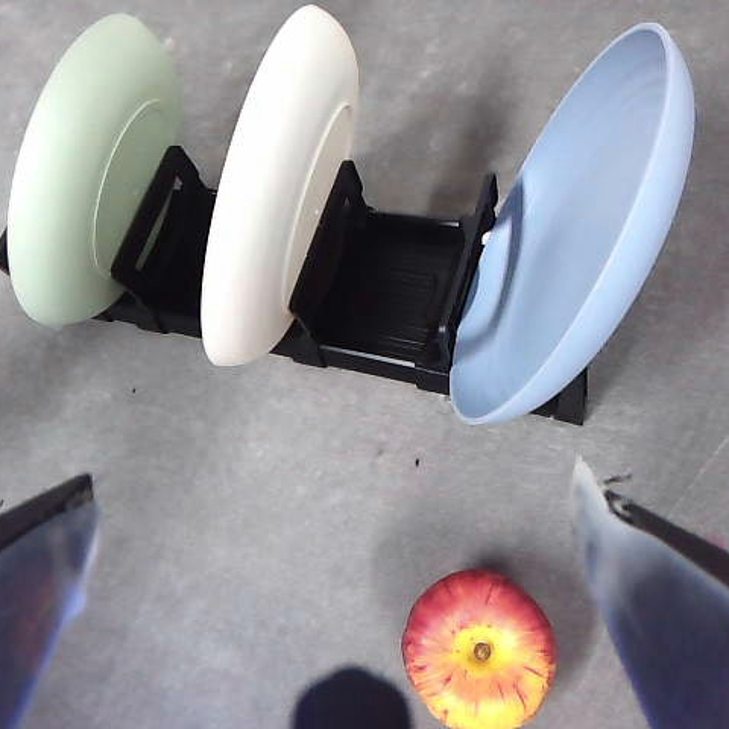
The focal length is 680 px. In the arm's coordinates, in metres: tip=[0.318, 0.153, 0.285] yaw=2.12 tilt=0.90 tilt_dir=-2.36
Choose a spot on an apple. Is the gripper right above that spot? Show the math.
Apple: pixel (479, 652)
Where the gripper would land: (464, 629)
Offset right in the image ≈ 0.005 m
Offset up in the image ≈ -0.009 m
Image right, in the arm's axes = (cos(yaw), sin(yaw)) = (cos(2.12), sin(2.12)) = (-0.522, 0.853)
Image up, in the arm's axes = (-sin(yaw), cos(yaw)) = (-0.853, -0.522)
Move = offset right × image right + offset up × image up = 0.005 × (-0.522, 0.853) + (-0.009) × (-0.853, -0.522) = (0.005, 0.009) m
Goal = tip + move = (0.318, 0.153) + (0.005, 0.009) = (0.323, 0.162) m
Distance to move = √(0.005² + 0.009²) = 0.010 m
Lined up (within 0.02 m)? 0.010 < 0.02, so yes
